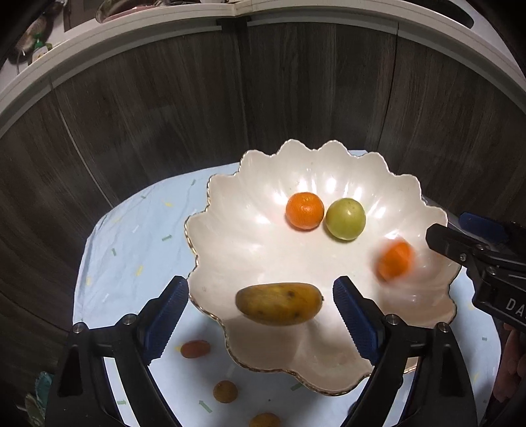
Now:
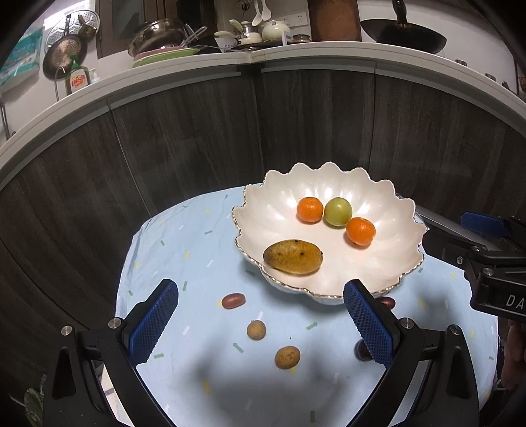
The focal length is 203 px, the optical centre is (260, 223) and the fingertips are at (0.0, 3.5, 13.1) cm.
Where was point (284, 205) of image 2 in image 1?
[268, 201]
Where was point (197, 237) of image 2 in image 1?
[152, 244]
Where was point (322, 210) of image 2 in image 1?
[322, 214]
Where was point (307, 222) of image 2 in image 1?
[301, 229]
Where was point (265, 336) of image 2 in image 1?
[236, 398]
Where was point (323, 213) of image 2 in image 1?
[323, 217]
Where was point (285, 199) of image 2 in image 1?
[270, 192]
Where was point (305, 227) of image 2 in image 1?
[298, 236]
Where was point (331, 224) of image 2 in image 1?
[335, 236]
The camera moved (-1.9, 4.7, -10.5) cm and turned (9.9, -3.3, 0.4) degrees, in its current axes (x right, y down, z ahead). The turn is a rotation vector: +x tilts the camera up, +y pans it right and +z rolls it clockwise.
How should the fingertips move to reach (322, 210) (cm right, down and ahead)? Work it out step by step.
Same point in image 1: (322, 214)
Lens distortion: small
Without the rotation = (322, 214) rotated by (-9.9, 3.3, -0.4) degrees = (336, 249)
Shift in y = 249 - 210 = 39 px
Pixels from centre = 249 - 223 = 26 px
Depth = (focal length × move down - pixels from centre × move ahead) / shift = (203 × 4.7 - 26 × (-10.5)) / 39 = (954.1 - (-273)) / 39 = 1227.1 / 39 = 31.5 cm
Right of the camera ≈ 10.0 cm
Down from the camera ≈ -2.1 cm
Offset = (right, down, depth) - fingertips = (10.0, -2.1, 31.5) - (0.0, 3.5, 13.1) = (10.0, -5.6, 18.4) cm
Would closing now pinch that exact spot? no
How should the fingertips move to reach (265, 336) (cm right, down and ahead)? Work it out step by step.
Same point in image 1: (236, 398)
Lens distortion: too large to triangulate
Estimated depth ≈ 21.0 cm
Right of the camera ≈ 0.6 cm
Down from the camera ≈ 13.2 cm
Offset = (right, down, depth) - fingertips = (0.6, 13.2, 21.0) - (0.0, 3.5, 13.1) = (0.6, 9.7, 7.9) cm
Would closing now pinch that exact spot? no
